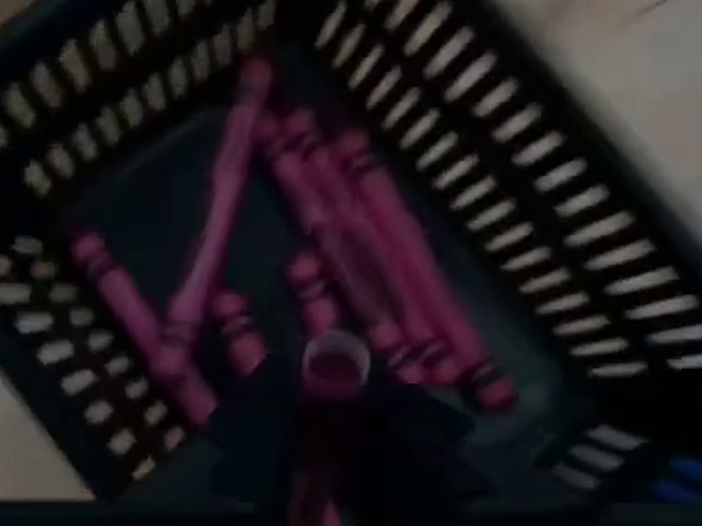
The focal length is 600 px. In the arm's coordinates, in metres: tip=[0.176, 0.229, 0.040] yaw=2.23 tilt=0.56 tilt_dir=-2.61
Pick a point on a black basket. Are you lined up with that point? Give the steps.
Black basket: pixel (545, 217)
Spot straight below the gripper: (298, 389)
Offset right in the picture ~ 0.052 m
Offset up in the picture ~ 0.037 m
Picture right, in the arm's axes = (cos(yaw), sin(yaw)) = (cos(2.23), sin(2.23)) = (-0.612, 0.790)
Picture up, in the arm's axes = (-sin(yaw), cos(yaw)) = (-0.790, -0.612)
Move = offset right * picture right + offset up * picture up = 0.052 * (-0.612, 0.790) + 0.037 * (-0.790, -0.612) = (-0.061, 0.018) m
Goal = tip + move = (0.176, 0.229) + (-0.061, 0.018) = (0.115, 0.247) m
Distance to move = sqrt((-0.061)**2 + 0.018**2) = 0.064 m
Lined up (within 0.02 m)? 0.064 >= 0.02, so no
